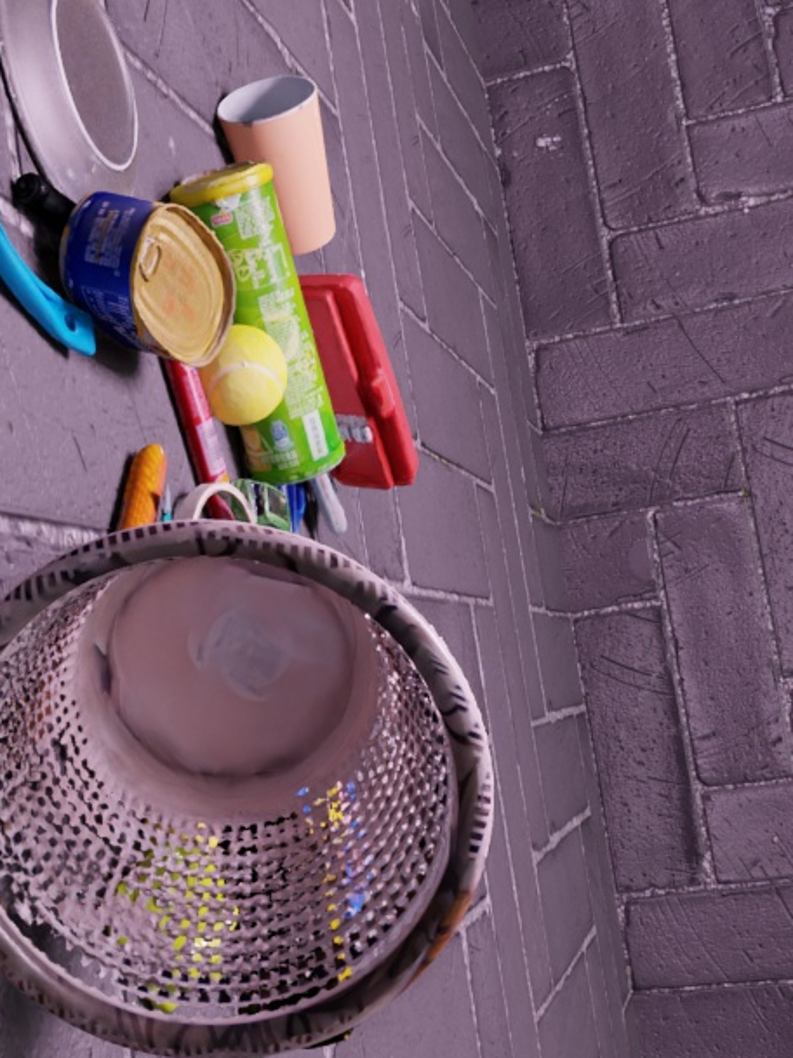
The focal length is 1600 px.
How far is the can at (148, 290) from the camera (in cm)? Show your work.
Edges: (149, 200), (149, 353)
Actual size ~ 8.7 cm
Apparent size = 353 - 200 = 153 px
Depth = focal length * actual size / apparent size = 1600 * 8.7 / 153 = 91.0 cm
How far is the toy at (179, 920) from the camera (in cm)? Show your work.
Edges: (160, 843), (203, 998)
Actual size ~ 8.3 cm
Apparent size = sqrt((203 - 160)**2 + (998 - 843)**2) = 161 px
Depth = focal length * actual size / apparent size = 1600 * 8.3 / 161 = 82.5 cm
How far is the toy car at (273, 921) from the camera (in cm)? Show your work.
Edges: (332, 786), (331, 1044)
Actual size ~ 15.3 cm
Apparent size = sqrt((332 - 331)**2 + (1044 - 786)**2) = 258 px
Depth = focal length * actual size / apparent size = 1600 * 15.3 / 258 = 94.9 cm
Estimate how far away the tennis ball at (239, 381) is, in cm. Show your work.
Edges: (241, 324), (241, 427)
Actual size ~ 6.8 cm
Apparent size = 427 - 324 = 103 px
Depth = focal length * actual size / apparent size = 1600 * 6.8 / 103 = 105.6 cm
